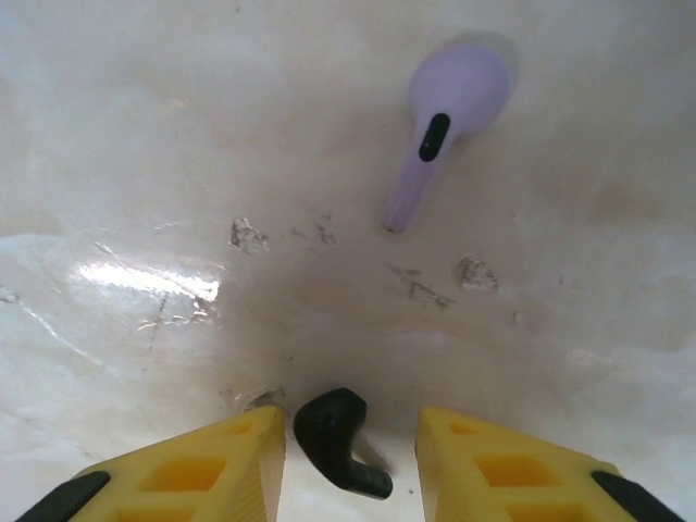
Q: Is the lilac earbud near x=460, y=86 right of the gripper or left of it?
A: right
Q: From the camera's perspective on the wrist, up or down to point at the lilac earbud near x=460, y=86?
A: up
Q: Tell me the end-effector-frame translation to the likely black earbud near x=327, y=423. Answer in m. Digits only. Count right and up and forward as positive.
A: -0.005, 0.002, -0.001
